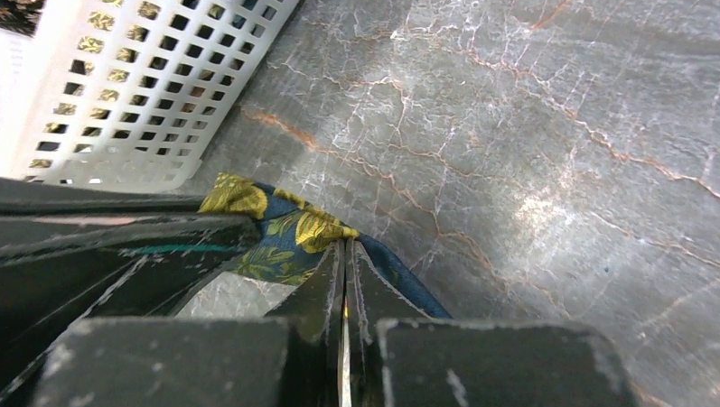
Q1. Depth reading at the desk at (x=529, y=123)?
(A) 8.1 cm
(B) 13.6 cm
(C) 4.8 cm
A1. (B)

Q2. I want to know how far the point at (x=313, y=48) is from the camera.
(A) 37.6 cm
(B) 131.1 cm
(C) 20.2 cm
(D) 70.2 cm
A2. (C)

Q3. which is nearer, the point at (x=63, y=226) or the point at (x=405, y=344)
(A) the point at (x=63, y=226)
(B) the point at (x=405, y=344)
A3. (B)

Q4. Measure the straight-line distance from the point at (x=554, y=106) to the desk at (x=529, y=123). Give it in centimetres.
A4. 0.9 cm.

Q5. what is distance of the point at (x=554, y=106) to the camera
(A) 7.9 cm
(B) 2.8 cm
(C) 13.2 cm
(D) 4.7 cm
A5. (C)

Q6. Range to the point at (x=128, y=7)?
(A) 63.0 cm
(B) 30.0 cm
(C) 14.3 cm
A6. (C)

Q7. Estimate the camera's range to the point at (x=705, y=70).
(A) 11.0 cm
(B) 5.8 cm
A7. (A)

